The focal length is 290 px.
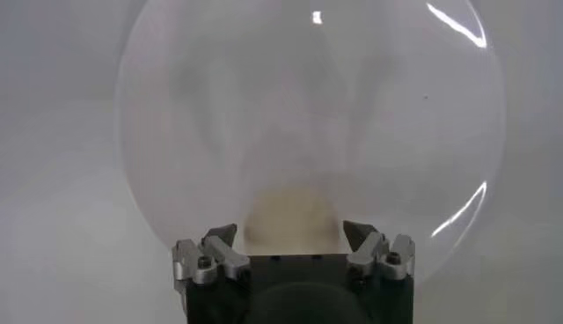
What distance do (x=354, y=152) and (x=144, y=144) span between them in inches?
6.97

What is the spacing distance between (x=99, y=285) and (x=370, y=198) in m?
0.25

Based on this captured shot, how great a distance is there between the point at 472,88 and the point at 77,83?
338 mm

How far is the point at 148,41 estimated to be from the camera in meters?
0.23

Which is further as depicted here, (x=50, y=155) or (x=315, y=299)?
(x=50, y=155)

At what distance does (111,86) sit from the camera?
0.24 metres

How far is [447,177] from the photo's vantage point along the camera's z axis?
0.26 meters

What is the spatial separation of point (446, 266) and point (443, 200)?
0.06 m

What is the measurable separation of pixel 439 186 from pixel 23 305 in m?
0.38

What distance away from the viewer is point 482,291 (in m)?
0.27

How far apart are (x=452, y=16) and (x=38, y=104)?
35.7 cm

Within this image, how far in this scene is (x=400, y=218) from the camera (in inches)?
10.10

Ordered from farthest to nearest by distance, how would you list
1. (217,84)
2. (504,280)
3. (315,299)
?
1. (504,280)
2. (217,84)
3. (315,299)

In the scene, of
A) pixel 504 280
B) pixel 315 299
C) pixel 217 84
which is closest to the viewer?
pixel 315 299

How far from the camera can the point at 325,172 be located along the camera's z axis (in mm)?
252

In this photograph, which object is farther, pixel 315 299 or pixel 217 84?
pixel 217 84

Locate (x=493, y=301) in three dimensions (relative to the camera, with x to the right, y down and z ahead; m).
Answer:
(0.198, 0.126, 0.270)

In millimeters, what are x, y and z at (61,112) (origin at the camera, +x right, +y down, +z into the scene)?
(-189, -47, 243)

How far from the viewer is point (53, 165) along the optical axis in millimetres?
244

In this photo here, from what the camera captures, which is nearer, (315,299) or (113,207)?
(315,299)

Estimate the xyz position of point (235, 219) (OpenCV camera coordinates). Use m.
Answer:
(-0.042, 0.046, 0.255)

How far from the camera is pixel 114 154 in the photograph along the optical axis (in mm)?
247

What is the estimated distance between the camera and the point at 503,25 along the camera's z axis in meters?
0.26
